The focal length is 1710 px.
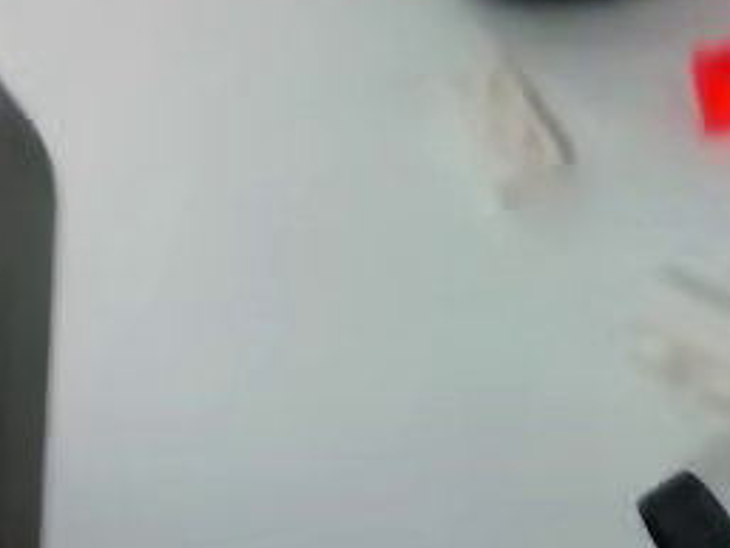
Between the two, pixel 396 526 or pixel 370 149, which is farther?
pixel 370 149

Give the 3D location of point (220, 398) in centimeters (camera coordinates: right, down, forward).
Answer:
(-3.0, 2.6, 35.9)

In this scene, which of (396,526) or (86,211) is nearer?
(396,526)

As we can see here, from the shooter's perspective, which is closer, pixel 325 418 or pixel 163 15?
pixel 325 418

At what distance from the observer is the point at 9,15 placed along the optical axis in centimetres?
42.1

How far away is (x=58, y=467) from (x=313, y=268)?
68 mm

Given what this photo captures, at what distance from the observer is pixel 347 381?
35.3 cm

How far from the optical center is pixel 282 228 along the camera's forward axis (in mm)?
374

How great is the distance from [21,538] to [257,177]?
78.0 cm

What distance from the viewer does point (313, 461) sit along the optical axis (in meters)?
0.346

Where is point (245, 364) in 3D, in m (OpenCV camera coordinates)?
(-0.025, 0.019, 0.361)

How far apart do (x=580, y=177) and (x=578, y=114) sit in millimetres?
16

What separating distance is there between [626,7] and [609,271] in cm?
6.5

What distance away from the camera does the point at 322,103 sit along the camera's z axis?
387mm

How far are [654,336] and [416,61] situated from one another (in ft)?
0.295

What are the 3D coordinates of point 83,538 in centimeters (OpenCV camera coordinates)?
(-5.7, 5.4, 35.1)

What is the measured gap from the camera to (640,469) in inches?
12.96

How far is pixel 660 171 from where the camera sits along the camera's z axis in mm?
359

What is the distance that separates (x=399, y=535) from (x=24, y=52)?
15.6 centimetres

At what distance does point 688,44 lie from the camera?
37.2cm

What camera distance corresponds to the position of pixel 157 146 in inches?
15.45
